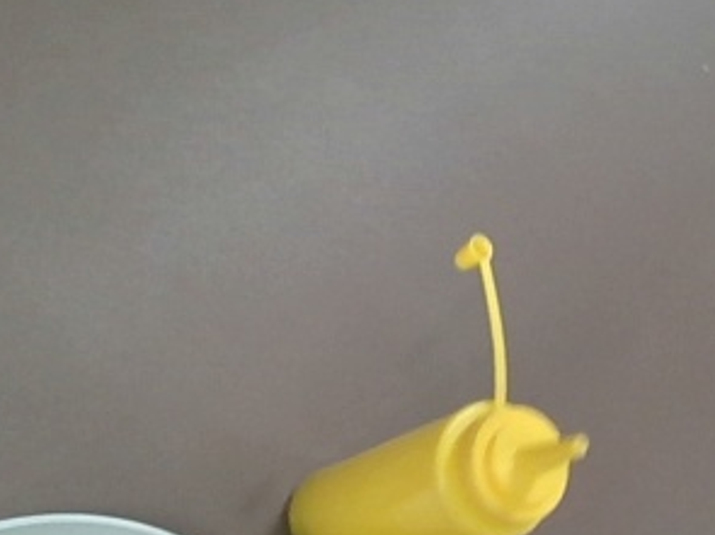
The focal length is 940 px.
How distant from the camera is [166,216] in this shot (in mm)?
440

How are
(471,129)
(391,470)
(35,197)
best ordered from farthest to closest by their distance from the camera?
(471,129)
(35,197)
(391,470)

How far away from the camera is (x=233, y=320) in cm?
43.5

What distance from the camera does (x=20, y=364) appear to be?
15.29 inches

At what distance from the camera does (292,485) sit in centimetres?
41.7

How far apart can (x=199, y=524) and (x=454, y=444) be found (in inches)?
5.43

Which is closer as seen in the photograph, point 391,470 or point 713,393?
point 391,470

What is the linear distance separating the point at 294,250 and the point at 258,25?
0.406ft

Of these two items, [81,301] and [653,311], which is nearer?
[81,301]

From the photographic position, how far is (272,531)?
0.41m

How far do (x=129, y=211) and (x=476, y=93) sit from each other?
0.728 ft

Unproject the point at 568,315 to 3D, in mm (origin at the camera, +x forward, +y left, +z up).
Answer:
(524, -120, -28)

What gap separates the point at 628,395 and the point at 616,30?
0.860 feet

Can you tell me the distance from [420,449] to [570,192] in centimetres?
28.1

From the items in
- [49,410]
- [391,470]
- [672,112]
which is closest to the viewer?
[391,470]

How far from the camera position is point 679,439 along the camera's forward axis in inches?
20.71

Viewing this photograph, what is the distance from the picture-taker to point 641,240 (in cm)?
57.2

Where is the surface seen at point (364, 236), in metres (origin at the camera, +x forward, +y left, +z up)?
(0.483, -0.005, 0.015)

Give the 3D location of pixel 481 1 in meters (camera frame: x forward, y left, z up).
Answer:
(0.586, -0.077, 0.162)

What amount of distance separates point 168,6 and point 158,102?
0.06m

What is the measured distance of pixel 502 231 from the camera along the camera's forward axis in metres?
0.52

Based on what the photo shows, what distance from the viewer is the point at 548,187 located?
554mm

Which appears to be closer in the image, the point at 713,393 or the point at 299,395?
the point at 299,395
